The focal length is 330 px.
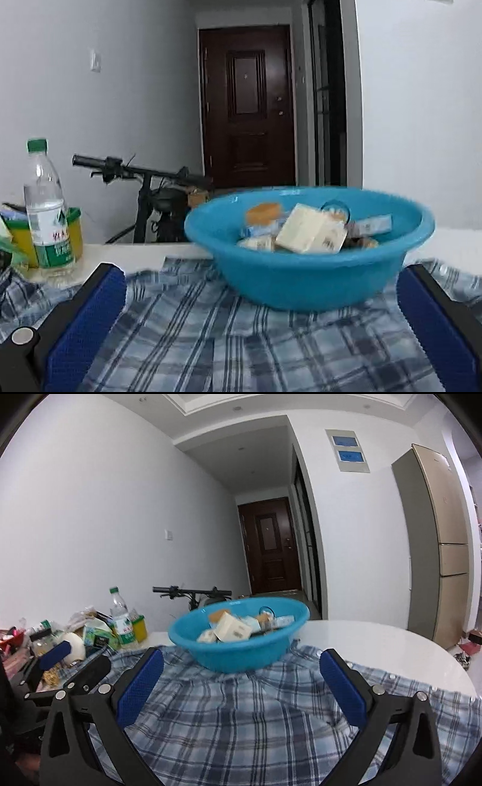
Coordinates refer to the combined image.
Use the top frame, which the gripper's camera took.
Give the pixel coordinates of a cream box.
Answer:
(307, 235)

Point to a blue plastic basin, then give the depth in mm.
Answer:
[310,269], 316 mm

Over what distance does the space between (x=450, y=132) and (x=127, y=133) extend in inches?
71.17

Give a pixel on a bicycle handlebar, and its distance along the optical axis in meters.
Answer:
[139, 170], 0.975 meters

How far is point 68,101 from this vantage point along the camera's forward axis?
1101mm

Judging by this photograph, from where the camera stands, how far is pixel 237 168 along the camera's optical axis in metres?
4.363

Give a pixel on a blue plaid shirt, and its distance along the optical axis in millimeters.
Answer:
(262,387), 255 millimeters

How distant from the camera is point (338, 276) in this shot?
31.9 centimetres

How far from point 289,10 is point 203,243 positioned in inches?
169.77

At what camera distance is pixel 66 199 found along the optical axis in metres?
1.105

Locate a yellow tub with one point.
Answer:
(72,235)

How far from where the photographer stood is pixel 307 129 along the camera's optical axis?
3.421 meters

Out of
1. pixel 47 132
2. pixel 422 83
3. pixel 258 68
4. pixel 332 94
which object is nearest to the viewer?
pixel 47 132

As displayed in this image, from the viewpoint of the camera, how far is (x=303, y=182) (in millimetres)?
3820

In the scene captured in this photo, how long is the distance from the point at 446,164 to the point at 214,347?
174.2 centimetres

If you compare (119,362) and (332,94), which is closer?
(119,362)

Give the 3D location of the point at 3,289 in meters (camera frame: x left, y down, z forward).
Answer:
(0.319, 0.132, 0.343)

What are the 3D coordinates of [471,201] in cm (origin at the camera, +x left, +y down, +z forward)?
(-135.8, 5.7, 160.1)

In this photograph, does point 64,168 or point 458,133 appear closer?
point 64,168

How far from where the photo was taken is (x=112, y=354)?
291 millimetres

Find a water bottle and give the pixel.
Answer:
(46, 211)

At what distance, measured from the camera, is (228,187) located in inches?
174.50

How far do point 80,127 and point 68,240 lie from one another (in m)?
0.923
